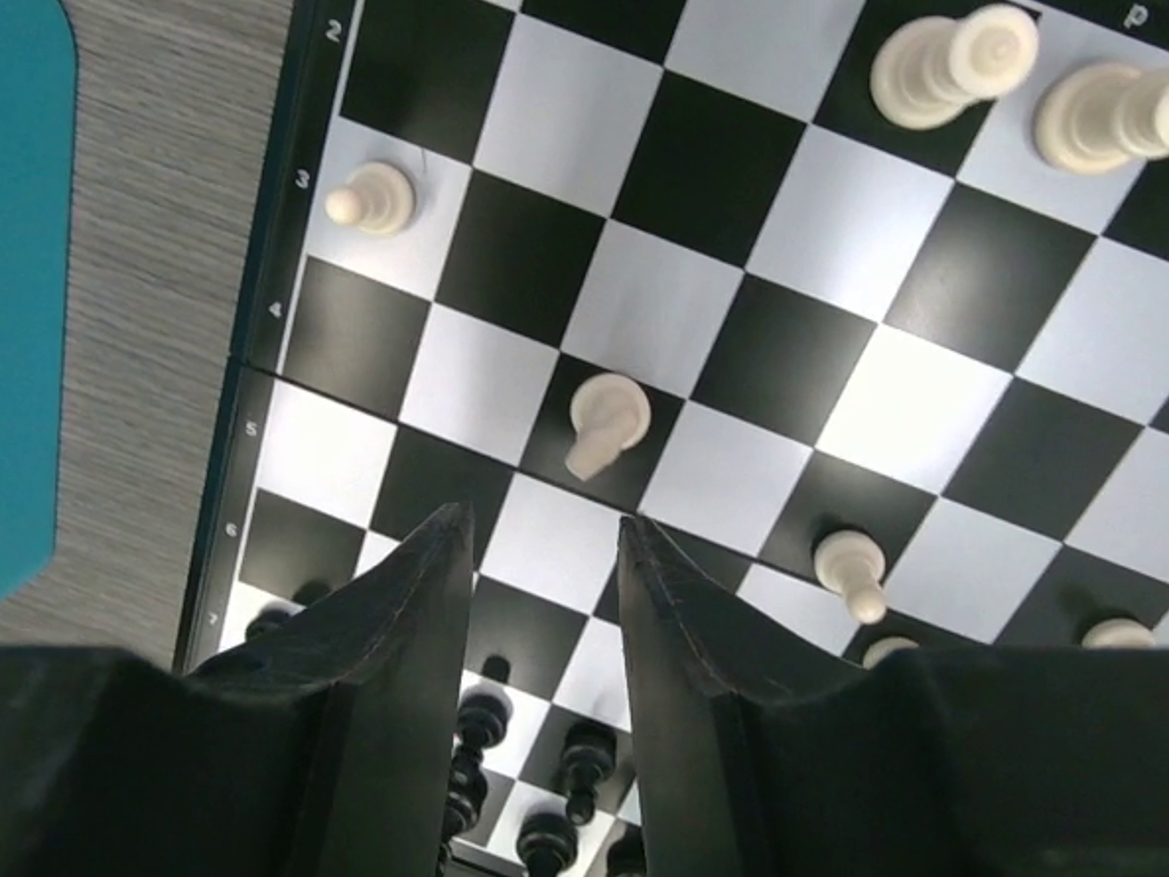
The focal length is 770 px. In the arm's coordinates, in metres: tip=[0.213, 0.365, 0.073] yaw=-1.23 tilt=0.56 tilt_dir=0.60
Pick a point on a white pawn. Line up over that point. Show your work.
White pawn: pixel (377, 198)
Going straight down, the gripper lands at: (573, 459)
Gap right in the picture ≈ -0.040 m
Gap up in the picture ≈ 0.061 m
Picture right, in the arm's axes = (cos(yaw), sin(yaw)) = (cos(-1.23), sin(-1.23)) = (0.334, -0.942)
Picture up, in the arm's axes = (-sin(yaw), cos(yaw)) = (0.942, 0.334)
Move = gap right × picture right + gap up × picture up = -0.040 × (0.334, -0.942) + 0.061 × (0.942, 0.334) = (0.044, 0.058) m
Goal = tip + move = (0.213, 0.365) + (0.044, 0.058) = (0.257, 0.423) m
Distance to move = √(0.044² + 0.058²) = 0.073 m
Lined up before moving (within 0.02 m)? 0.073 ≥ 0.02, so no
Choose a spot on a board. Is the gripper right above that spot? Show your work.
Board: pixel (905, 336)
Going straight down, the gripper lands at: (573, 459)
Gap right in the picture ≈ 0.072 m
Gap up in the picture ≈ 0.033 m
Picture right, in the arm's axes = (cos(yaw), sin(yaw)) = (cos(-1.23), sin(-1.23)) = (0.334, -0.942)
Picture up, in the arm's axes = (-sin(yaw), cos(yaw)) = (0.942, 0.334)
Move = gap right × picture right + gap up × picture up = 0.072 × (0.334, -0.942) + 0.033 × (0.942, 0.334) = (0.055, -0.057) m
Goal = tip + move = (0.213, 0.365) + (0.055, -0.057) = (0.268, 0.308) m
Distance to move = √(0.055² + (-0.057)²) = 0.079 m
Lined up (within 0.02 m)? 0.079 ≥ 0.02, so no
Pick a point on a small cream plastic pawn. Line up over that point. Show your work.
Small cream plastic pawn: pixel (850, 562)
Going straight down, the gripper lands at: (573, 459)
Gap right in the picture ≈ 0.066 m
Gap up in the picture ≈ -0.019 m
Picture right, in the arm's axes = (cos(yaw), sin(yaw)) = (cos(-1.23), sin(-1.23)) = (0.334, -0.942)
Picture up, in the arm's axes = (-sin(yaw), cos(yaw)) = (0.942, 0.334)
Move = gap right × picture right + gap up × picture up = 0.066 × (0.334, -0.942) + (-0.019) × (0.942, 0.334) = (0.004, -0.069) m
Goal = tip + move = (0.213, 0.365) + (0.004, -0.069) = (0.217, 0.296) m
Distance to move = √(0.004² + (-0.069)²) = 0.069 m
Lined up before moving (within 0.02 m)? 0.069 ≥ 0.02, so no
